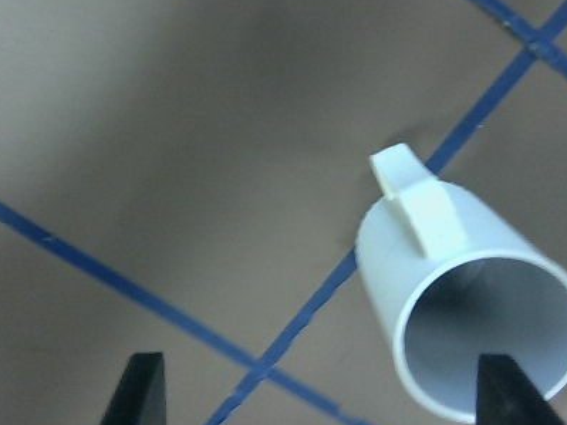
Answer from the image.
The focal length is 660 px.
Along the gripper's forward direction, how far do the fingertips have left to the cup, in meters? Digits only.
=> 0.189
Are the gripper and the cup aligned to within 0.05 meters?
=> no
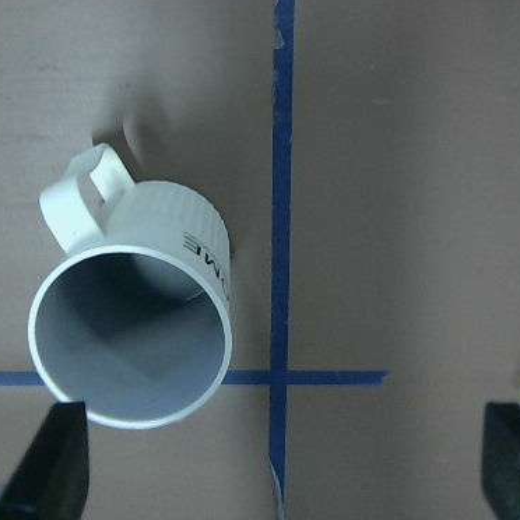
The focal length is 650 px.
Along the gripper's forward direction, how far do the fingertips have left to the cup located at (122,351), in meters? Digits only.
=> 0.146
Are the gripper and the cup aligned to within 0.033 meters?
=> no
